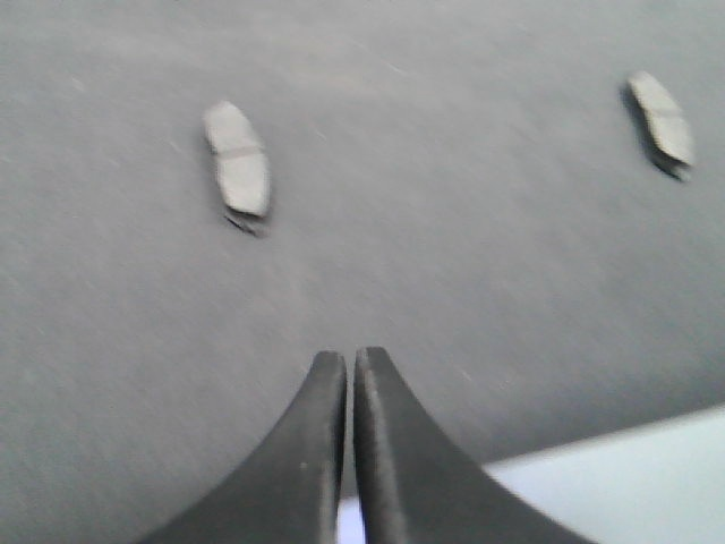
Q1. In terms of depth, which comes first from the camera: the surface at (160, 457) or the surface at (190, 120)?
A) the surface at (190, 120)
B) the surface at (160, 457)
A1. B) the surface at (160, 457)

Q2. Please tell me the depth of the surface at (495, 461) as seen from the camera.
A) 627 millimeters
B) 327 millimeters
A2. B) 327 millimeters

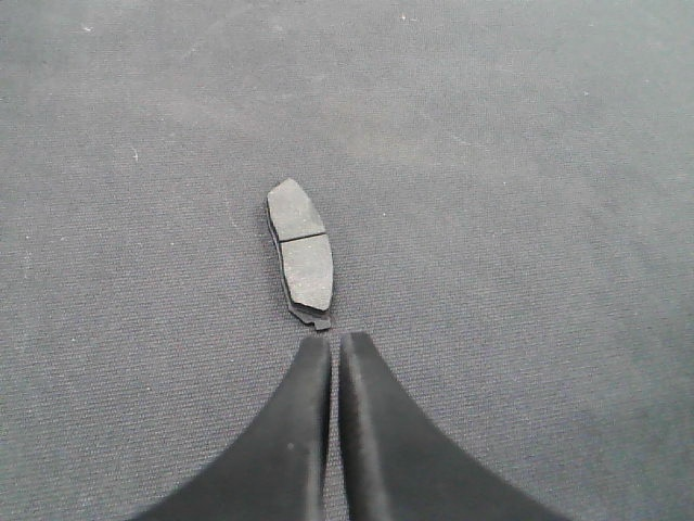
Q3. In terms of depth, which comes first from the camera: the surface at (93, 344) or the surface at (136, 207)?
A) the surface at (93, 344)
B) the surface at (136, 207)
A3. A) the surface at (93, 344)

Q4. Please tell me the depth of the surface at (329, 328) as seen from the camera.
A) 201 millimeters
B) 119 millimeters
C) 71 millimeters
D) 338 millimeters
A4. D) 338 millimeters

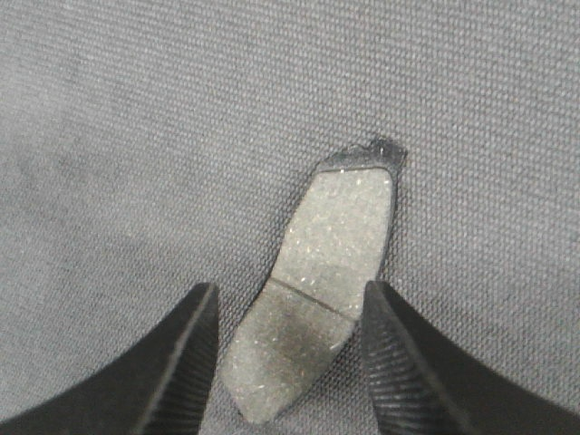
Q5. In terms of depth, which comes first from the camera: the surface at (195, 281) or the surface at (525, 182)?
A) the surface at (525, 182)
B) the surface at (195, 281)
A5. A) the surface at (525, 182)

Q6. Please tell me the depth of the surface at (235, 330) as seen from the camera.
A) 104 millimeters
B) 173 millimeters
C) 63 millimeters
A6. B) 173 millimeters

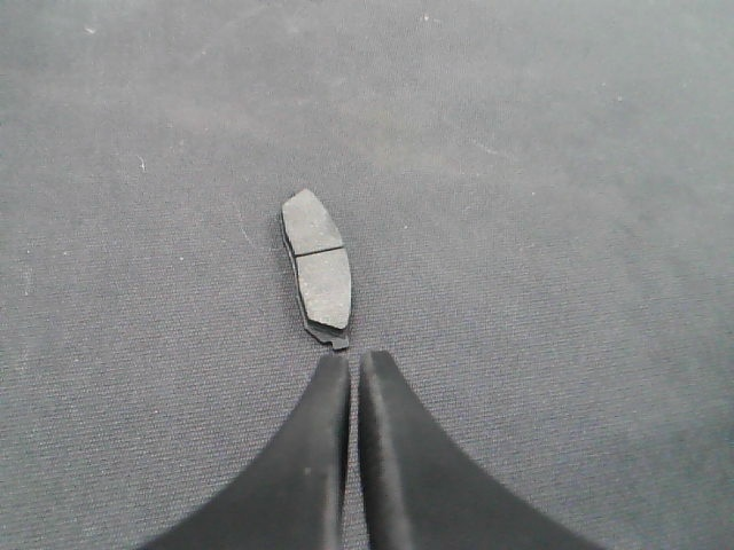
Q7. In terms of depth, which comes first from the camera: the surface at (672, 419) or the surface at (388, 26)?
A) the surface at (388, 26)
B) the surface at (672, 419)
A7. B) the surface at (672, 419)

Q8. Please tell me the depth of the surface at (623, 230) as seen from the camera.
A) 264 millimeters
B) 409 millimeters
C) 634 millimeters
A8. B) 409 millimeters

